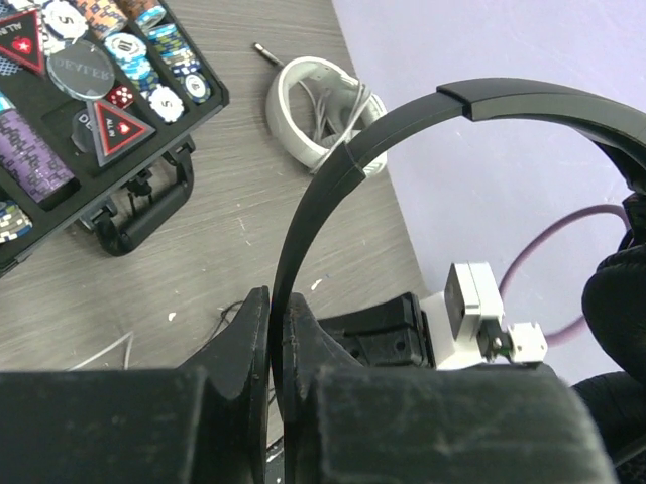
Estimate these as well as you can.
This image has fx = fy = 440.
Q: closer one? pixel (319, 357) / pixel (253, 142)
Answer in JSON.
A: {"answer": "pixel (319, 357)"}
Q: Depth to pixel (545, 66), please. (Unit: centimeters) Answer in JSON.
A: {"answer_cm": 67.8}
Q: Estimate the camera's range to pixel (371, 292). (Unit: centimeters) Answer in JSON.
A: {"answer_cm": 72.8}
Q: In this picture, how far from the camera is pixel (274, 198)? (Unit: centimeters) Answer in JSON.
A: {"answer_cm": 60.8}
Q: I'd like the distance from the camera to pixel (509, 284). (Unit: centimeters) Answer in JSON.
A: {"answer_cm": 79.2}
Q: Say whether pixel (583, 68) is located less than 30 centimetres from the camera that shot this. Answer in JSON.
A: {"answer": false}
